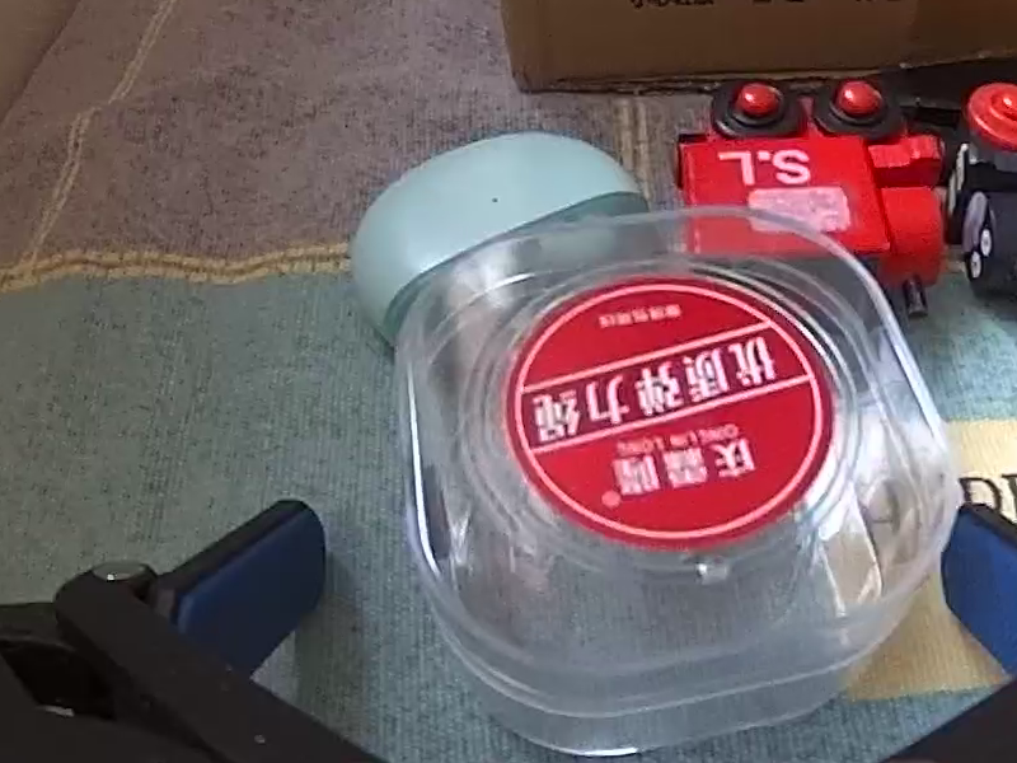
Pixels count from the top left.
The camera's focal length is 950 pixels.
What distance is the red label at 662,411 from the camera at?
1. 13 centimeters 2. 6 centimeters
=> 1. 13 centimeters
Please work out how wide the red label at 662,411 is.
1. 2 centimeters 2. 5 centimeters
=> 2. 5 centimeters
